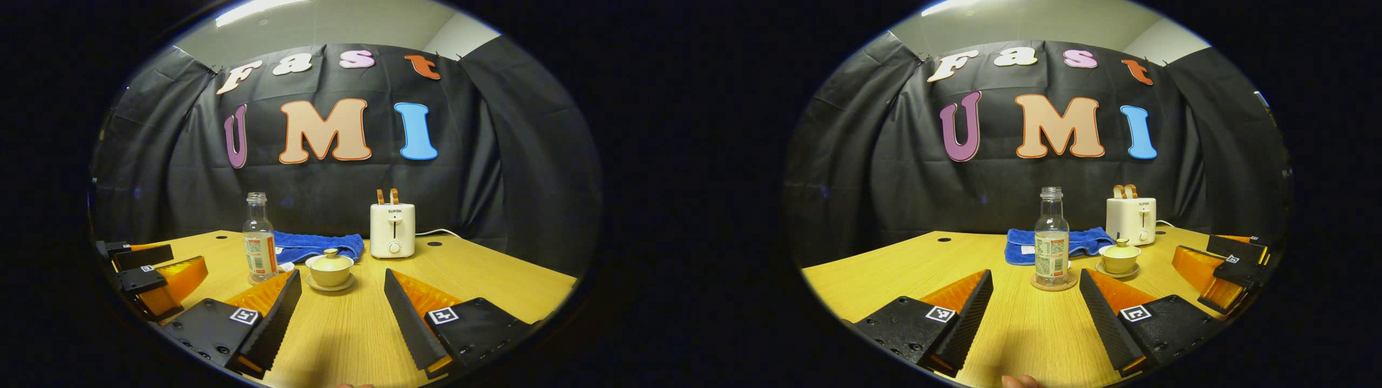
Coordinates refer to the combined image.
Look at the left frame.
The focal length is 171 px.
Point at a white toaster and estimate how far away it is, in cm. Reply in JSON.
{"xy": [392, 228], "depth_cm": 44.1}
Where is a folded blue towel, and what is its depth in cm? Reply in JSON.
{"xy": [318, 245], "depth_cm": 48.8}
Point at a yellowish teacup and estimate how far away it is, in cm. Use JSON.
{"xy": [330, 269], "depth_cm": 27.5}
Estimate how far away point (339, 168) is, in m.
0.660
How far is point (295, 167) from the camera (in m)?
0.663
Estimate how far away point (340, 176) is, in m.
0.664
